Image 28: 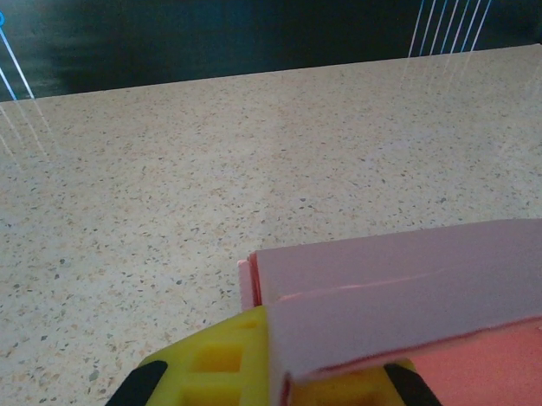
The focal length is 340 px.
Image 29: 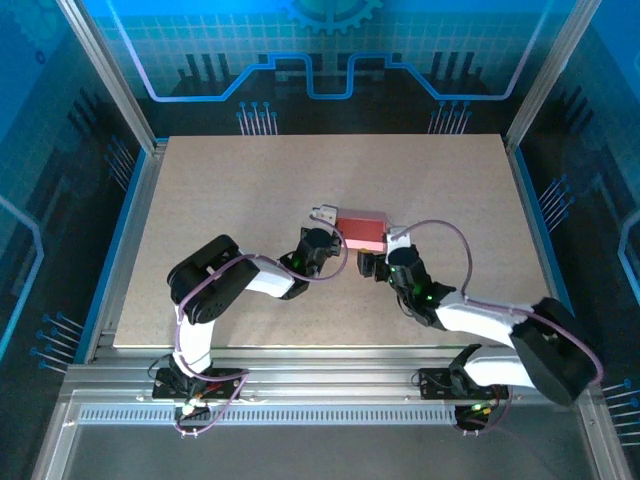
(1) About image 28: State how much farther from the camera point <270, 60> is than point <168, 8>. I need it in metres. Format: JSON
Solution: {"estimate_m": 0.071}
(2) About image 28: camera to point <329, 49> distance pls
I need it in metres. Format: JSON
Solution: {"estimate_m": 0.460}
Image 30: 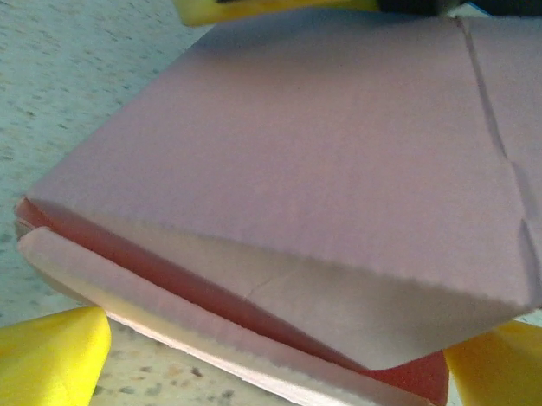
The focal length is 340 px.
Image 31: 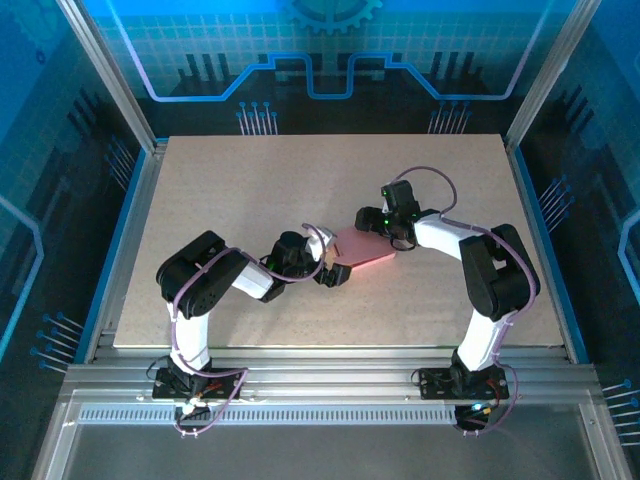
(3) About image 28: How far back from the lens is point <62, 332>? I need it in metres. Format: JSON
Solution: {"estimate_m": 0.180}
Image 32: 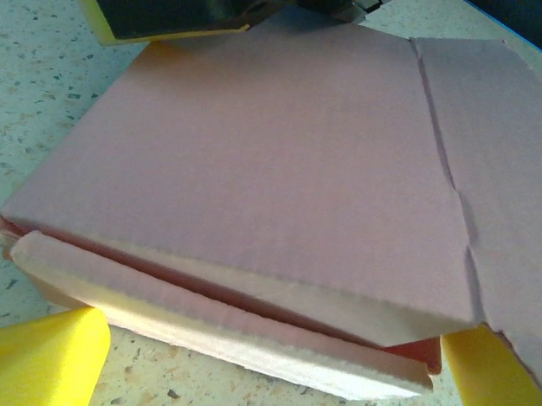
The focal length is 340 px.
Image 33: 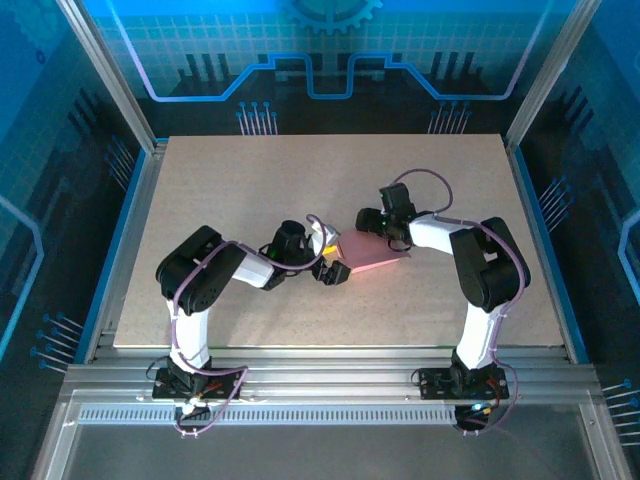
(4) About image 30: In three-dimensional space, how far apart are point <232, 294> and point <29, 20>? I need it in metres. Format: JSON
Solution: {"estimate_m": 0.195}
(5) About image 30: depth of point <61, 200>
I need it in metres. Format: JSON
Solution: {"estimate_m": 0.070}
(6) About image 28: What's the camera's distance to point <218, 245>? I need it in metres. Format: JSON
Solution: {"estimate_m": 0.227}
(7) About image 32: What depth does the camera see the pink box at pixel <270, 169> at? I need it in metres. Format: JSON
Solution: {"estimate_m": 0.083}
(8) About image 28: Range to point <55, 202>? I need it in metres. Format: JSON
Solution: {"estimate_m": 0.257}
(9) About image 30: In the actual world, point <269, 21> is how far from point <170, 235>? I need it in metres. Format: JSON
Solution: {"estimate_m": 0.096}
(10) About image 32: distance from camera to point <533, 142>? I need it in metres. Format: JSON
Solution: {"estimate_m": 0.103}
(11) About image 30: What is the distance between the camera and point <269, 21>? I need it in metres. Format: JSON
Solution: {"estimate_m": 0.125}
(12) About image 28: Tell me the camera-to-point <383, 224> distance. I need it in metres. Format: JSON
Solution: {"estimate_m": 0.242}
